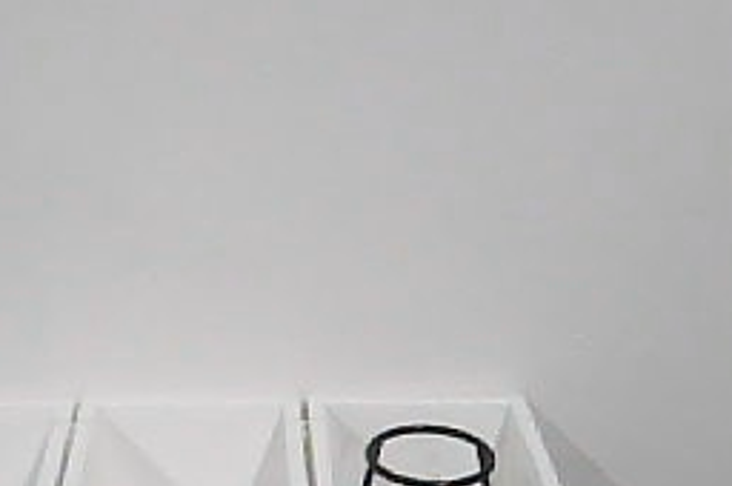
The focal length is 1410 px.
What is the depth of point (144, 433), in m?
0.988
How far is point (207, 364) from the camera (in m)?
0.985
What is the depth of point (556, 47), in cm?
89.9
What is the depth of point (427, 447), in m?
0.993
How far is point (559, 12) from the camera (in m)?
0.890
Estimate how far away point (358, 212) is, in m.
0.939
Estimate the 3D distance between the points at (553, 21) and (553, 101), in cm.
5.1
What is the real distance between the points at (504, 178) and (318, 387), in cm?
19.1
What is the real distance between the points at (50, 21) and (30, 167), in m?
0.094
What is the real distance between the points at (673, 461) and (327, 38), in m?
0.393
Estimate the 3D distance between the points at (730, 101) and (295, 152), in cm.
28.6
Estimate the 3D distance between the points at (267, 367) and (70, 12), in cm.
27.1
